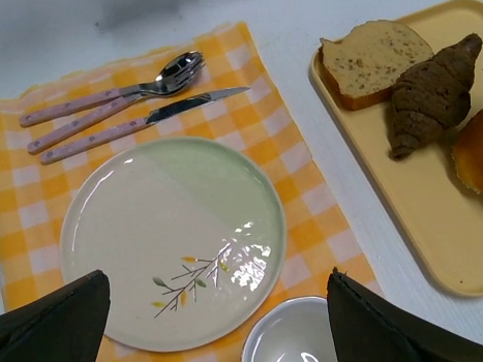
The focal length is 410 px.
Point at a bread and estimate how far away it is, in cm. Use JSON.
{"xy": [362, 64], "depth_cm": 41.8}
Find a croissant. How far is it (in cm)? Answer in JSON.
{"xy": [431, 101], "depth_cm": 37.2}
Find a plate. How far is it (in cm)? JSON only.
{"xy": [180, 219], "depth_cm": 38.7}
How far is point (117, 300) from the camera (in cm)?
36.0
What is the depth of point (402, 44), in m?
0.423
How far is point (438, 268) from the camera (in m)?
0.357
